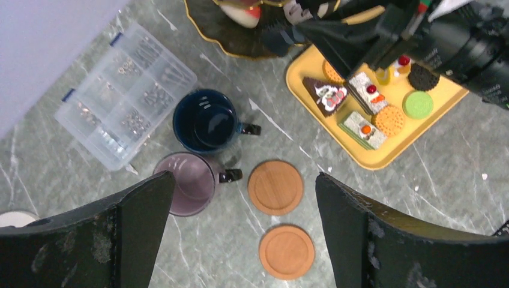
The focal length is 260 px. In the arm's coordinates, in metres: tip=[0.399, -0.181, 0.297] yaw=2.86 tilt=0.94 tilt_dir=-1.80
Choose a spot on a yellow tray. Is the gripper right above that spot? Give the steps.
Yellow tray: pixel (448, 93)
Where the gripper would land: (261, 165)
Gap right in the image ≈ 0.299 m
Gap up in the image ≈ 0.120 m
Image right, in the arm's axes = (cos(yaw), sin(yaw)) = (cos(2.86), sin(2.86)) = (-0.961, 0.278)
Image up, in the arm's axes = (-sin(yaw), cos(yaw)) = (-0.278, -0.961)
Move = gap right * image right + gap up * image up = 0.299 * (-0.961, 0.278) + 0.120 * (-0.278, -0.961) = (-0.321, -0.032) m
Target = tip + move = (0.399, -0.181) + (-0.321, -0.032) = (0.078, -0.213) m
Distance to move = sqrt((-0.321)^2 + (-0.032)^2) = 0.323 m
Lined up (within 0.02 m)? 0.323 >= 0.02, so no
